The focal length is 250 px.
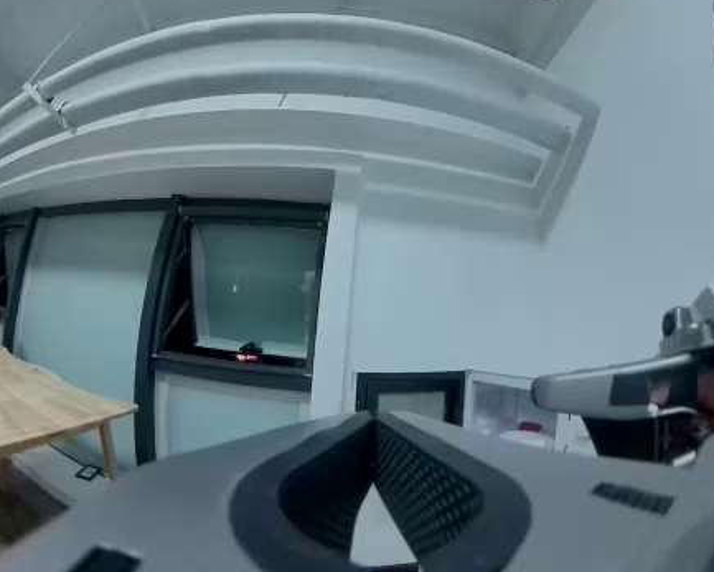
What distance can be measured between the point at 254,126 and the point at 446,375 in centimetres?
119.2

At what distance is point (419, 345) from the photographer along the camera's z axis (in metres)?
0.890

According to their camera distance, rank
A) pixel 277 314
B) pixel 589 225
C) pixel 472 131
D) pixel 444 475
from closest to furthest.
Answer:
pixel 444 475 < pixel 589 225 < pixel 472 131 < pixel 277 314

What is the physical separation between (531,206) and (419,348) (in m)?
0.984

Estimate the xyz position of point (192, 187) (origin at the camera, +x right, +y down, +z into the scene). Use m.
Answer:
(-0.791, -0.476, 1.044)

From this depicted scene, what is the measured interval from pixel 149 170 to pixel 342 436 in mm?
1364

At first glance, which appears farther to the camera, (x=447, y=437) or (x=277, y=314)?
(x=277, y=314)

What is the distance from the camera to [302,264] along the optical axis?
130.8 centimetres

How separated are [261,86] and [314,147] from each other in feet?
1.104

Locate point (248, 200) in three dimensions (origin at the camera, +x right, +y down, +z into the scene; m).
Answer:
(-0.538, -0.424, 1.155)

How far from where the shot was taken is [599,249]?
2.373ft

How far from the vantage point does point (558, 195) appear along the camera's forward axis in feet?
3.116

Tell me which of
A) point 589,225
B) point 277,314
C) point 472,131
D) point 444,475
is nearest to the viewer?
point 444,475

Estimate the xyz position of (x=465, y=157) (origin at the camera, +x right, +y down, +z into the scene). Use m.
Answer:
(0.524, -0.634, 1.083)

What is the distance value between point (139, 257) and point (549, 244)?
2.050 metres

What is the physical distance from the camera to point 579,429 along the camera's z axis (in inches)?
13.47

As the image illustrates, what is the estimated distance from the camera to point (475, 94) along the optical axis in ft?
2.527

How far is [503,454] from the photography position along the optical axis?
64 mm

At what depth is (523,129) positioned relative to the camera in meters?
0.856

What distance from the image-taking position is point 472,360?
0.900 meters

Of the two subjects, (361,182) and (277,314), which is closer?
(361,182)

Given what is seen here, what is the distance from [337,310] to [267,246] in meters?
0.683
